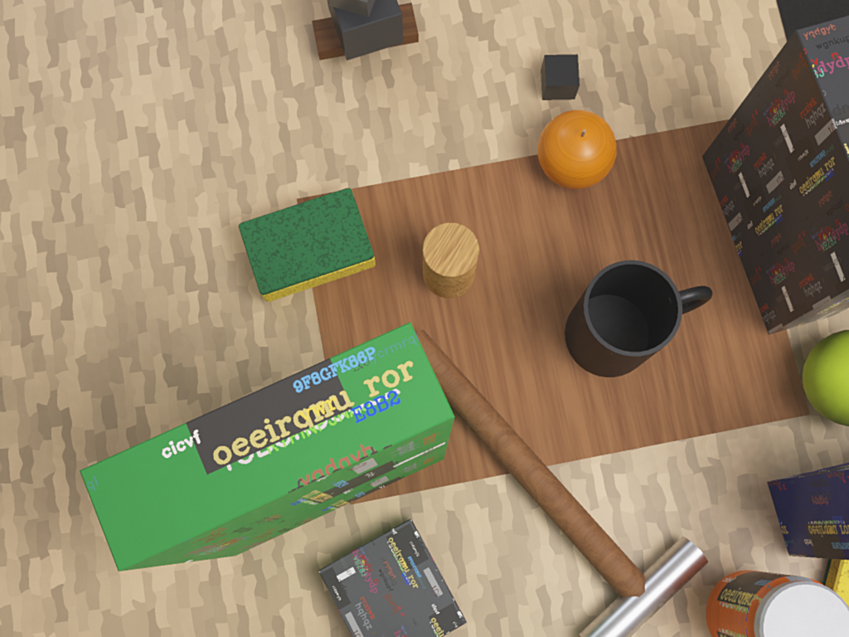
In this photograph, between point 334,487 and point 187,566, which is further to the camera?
point 187,566

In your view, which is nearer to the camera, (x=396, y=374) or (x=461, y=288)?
(x=396, y=374)

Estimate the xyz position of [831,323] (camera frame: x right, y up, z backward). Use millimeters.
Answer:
(334, -4, -823)

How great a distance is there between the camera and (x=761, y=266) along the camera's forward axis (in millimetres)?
794

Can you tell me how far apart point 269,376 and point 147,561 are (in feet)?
1.05

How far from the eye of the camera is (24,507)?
2.603 ft

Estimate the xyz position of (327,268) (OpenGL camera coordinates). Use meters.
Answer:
(-0.078, 0.040, -0.799)

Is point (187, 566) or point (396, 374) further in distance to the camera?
point (187, 566)

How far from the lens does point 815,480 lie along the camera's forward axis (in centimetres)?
69.9

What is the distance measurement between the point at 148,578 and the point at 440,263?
33.4 centimetres

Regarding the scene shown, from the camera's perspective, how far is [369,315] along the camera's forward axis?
82.4cm

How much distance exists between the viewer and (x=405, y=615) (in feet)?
2.46

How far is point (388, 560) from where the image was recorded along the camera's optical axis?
0.76 metres

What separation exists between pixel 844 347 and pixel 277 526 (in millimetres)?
439

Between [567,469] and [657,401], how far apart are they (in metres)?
0.09

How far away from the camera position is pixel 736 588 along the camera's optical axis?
0.72m

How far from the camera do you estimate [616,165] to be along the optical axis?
85.0 centimetres
